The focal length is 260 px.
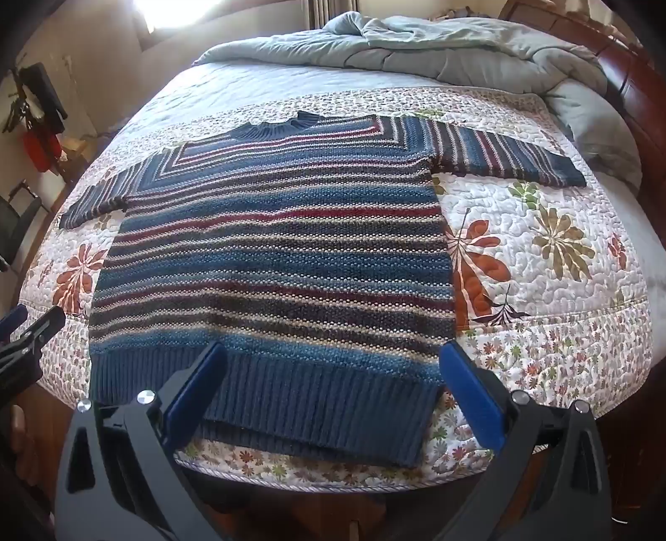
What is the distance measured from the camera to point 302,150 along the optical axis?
0.383m

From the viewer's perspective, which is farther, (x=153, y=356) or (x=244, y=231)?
(x=244, y=231)

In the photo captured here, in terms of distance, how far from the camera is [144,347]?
0.762ft

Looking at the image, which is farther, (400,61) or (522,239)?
(400,61)

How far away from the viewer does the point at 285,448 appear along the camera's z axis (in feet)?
0.613

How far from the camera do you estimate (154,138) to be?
565 millimetres

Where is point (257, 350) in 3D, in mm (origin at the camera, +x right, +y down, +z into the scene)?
(-74, 78, 235)

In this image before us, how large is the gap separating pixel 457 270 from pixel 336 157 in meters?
0.237

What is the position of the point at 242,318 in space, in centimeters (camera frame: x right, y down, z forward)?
(-9.3, 4.9, 25.0)

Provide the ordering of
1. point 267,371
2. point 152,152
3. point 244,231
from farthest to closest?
point 152,152 → point 244,231 → point 267,371

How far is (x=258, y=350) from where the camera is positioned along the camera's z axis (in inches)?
9.23

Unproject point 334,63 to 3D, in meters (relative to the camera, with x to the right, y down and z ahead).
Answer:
(0.006, -0.760, 0.719)

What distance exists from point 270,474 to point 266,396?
0.079 metres

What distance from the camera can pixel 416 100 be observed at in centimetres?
49.5

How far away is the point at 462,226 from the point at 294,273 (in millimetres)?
210

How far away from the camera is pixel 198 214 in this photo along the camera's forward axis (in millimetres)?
330

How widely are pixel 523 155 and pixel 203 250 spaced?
56.4 cm

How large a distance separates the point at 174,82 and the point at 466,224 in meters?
1.511

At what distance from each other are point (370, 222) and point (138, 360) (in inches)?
12.73

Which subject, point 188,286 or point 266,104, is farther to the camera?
point 266,104

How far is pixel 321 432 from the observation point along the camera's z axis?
19.0 cm

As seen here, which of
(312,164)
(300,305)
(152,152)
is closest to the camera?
(300,305)

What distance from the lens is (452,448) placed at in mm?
171
